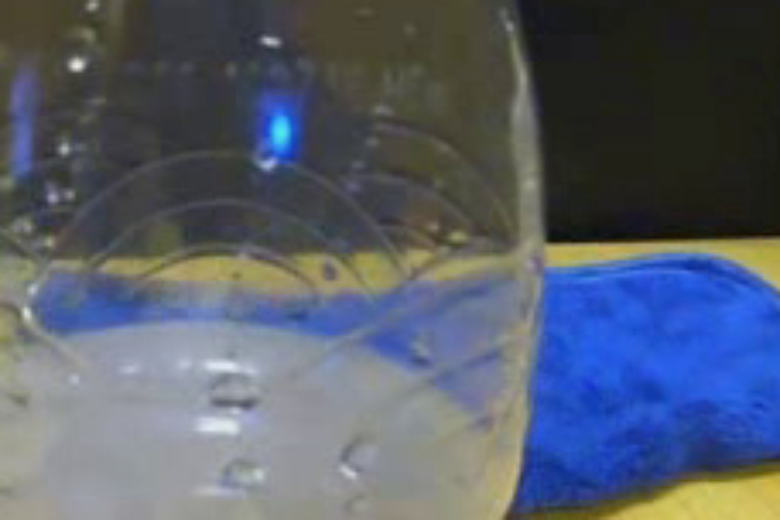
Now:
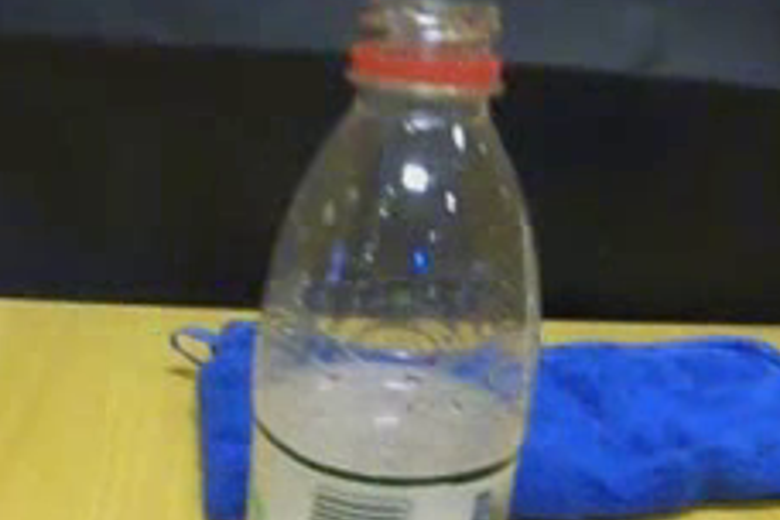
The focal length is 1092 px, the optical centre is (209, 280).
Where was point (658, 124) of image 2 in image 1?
[570, 6]
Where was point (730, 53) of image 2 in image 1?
out of view
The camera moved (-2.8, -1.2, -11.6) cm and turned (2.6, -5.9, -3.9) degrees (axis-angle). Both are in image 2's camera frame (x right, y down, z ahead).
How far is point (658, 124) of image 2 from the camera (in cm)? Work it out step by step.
Same point in image 1: (570, 6)
Lens distortion: too large to triangulate
Depth ~ 59.1 cm
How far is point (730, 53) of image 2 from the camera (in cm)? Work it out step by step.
Same point in image 1: out of view, so can't triangulate
Depth ~ 57.8 cm
